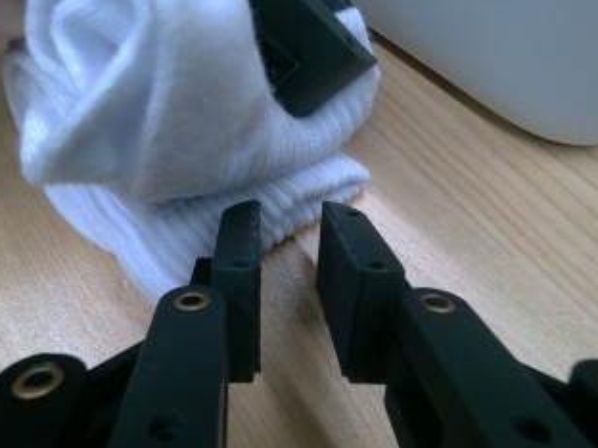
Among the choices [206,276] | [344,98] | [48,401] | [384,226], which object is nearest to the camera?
[48,401]

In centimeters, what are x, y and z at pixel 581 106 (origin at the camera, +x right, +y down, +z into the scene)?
(7.6, -3.2, 12.1)

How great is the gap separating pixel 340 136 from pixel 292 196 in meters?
0.021

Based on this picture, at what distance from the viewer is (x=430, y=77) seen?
0.150 meters

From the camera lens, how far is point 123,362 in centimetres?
6.2

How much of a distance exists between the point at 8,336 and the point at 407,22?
0.492ft

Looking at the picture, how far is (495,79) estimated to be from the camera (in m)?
0.130

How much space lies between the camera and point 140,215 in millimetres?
91

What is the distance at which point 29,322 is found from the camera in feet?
0.330

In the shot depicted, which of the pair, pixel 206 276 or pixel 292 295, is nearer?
pixel 206 276

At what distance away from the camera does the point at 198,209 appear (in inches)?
3.62

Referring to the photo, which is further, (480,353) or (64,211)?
(64,211)

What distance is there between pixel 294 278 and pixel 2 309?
77mm

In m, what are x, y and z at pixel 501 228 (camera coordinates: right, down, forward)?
(0.057, 0.001, 0.126)

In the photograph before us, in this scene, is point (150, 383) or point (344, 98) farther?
point (344, 98)

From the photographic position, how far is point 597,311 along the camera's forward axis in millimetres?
117

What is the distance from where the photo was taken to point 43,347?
98 mm

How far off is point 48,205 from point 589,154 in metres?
0.167

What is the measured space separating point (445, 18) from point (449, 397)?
11.5 cm

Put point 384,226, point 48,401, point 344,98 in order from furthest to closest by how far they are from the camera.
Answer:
point 384,226 → point 344,98 → point 48,401

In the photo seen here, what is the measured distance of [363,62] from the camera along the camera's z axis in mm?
86

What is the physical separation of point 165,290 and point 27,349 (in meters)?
0.043

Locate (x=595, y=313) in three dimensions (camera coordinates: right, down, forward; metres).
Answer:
(0.077, 0.023, 0.117)
